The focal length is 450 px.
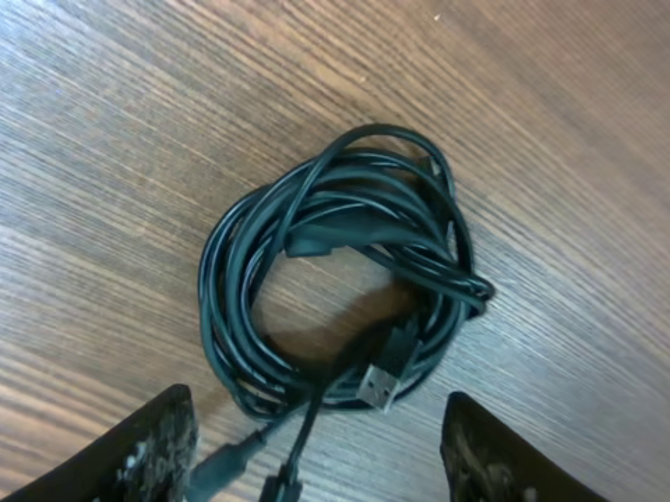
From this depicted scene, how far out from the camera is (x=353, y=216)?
0.498ft

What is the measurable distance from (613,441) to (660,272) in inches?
3.58

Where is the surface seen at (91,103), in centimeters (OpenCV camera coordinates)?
(-7.4, -4.5, 13.5)

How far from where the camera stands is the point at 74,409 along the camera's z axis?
0.518 feet

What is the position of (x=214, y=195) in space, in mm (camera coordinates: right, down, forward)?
(-41, -18, 151)

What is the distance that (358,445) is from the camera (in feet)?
0.633

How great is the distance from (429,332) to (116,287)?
0.372 feet

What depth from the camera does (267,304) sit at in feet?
0.544

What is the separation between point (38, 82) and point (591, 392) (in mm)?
258

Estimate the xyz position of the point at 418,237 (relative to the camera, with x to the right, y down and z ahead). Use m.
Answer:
(0.028, -0.004, 0.154)

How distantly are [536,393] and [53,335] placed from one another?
0.202 meters

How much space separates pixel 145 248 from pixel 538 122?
15.1cm

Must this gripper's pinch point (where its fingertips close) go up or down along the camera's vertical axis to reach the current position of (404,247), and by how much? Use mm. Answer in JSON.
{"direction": "up", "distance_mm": 35}

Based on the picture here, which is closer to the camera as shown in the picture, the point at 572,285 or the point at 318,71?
the point at 318,71

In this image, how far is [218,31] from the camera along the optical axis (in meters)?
0.139

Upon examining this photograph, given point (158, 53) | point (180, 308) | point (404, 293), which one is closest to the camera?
point (158, 53)

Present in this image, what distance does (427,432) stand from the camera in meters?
0.201

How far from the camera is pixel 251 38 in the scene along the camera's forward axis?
0.464 feet

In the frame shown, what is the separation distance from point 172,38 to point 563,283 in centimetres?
17.9

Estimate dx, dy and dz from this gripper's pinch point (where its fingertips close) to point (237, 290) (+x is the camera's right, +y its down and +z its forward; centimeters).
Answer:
(-2.9, -2.1, 5.4)

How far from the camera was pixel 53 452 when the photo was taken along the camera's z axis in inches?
6.30

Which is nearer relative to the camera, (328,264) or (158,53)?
(158,53)

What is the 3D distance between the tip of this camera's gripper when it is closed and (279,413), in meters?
0.081

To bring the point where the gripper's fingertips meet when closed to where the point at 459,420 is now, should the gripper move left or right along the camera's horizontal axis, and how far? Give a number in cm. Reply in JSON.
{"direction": "right", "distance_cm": 2.7}

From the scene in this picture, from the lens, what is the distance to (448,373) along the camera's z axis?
19.5 cm

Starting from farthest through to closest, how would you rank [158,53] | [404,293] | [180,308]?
[404,293], [180,308], [158,53]

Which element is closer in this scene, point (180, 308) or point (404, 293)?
point (180, 308)
